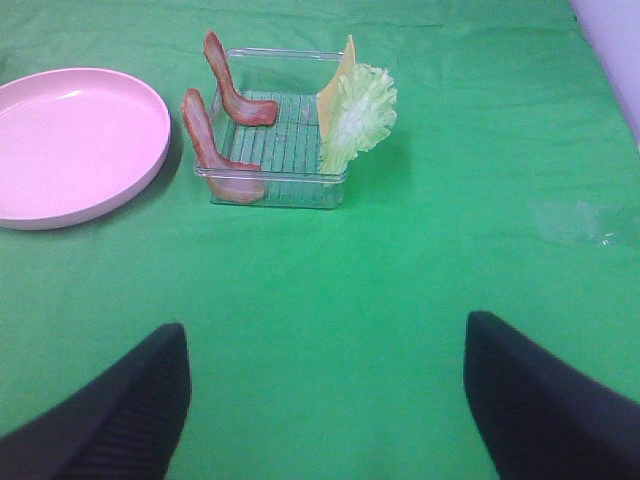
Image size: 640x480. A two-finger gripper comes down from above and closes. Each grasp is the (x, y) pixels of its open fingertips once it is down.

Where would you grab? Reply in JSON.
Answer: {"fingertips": [[170, 137], [218, 128]]}

